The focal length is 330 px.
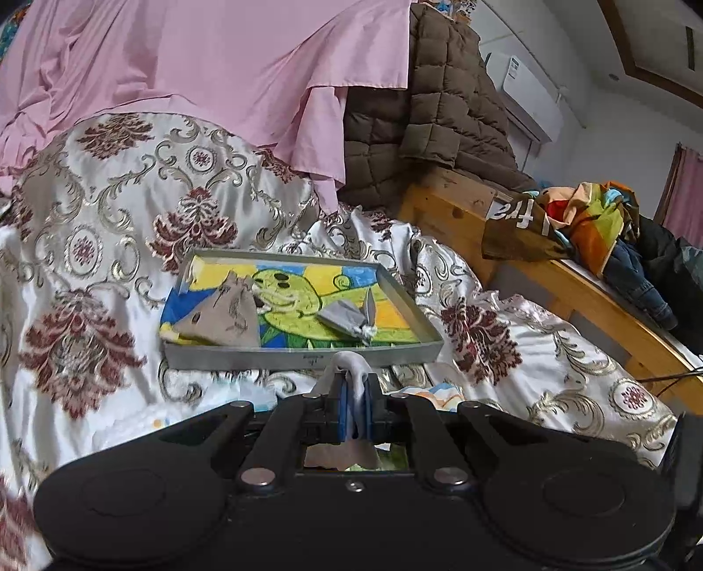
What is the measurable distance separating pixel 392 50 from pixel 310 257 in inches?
23.36

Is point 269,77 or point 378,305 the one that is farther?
point 269,77

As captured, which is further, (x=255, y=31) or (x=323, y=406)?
(x=255, y=31)

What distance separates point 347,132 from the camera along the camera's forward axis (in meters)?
0.781

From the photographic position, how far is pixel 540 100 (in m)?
1.396

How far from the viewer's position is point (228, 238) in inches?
21.19

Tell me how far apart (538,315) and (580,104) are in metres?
2.681

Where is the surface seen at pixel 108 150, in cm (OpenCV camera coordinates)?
(-44.1, -27.3, 41.5)

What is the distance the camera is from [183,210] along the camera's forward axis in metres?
0.488

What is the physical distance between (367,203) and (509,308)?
0.453 metres

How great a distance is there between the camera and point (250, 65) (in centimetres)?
75.7

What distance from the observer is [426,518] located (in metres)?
0.047

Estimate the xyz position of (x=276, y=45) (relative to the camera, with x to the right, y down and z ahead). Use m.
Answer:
(-0.244, -0.795, 0.757)

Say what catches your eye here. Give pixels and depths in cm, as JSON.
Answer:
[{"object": "white bedspread", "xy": [110, 211], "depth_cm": 38.9}, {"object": "bright cartoon towel", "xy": [298, 302], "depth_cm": 49.6}, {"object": "pink sheet", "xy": [197, 66], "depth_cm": 66.3}, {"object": "grey tray", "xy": [307, 357], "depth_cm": 36.3}, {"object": "beige pouch", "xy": [224, 314], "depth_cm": 35.9}, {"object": "brown quilted coat", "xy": [439, 110], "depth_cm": 65.0}]

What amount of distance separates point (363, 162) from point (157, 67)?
64.0cm

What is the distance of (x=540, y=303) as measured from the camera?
21.78 inches

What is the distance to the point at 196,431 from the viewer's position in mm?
78

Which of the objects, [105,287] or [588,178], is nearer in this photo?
[105,287]
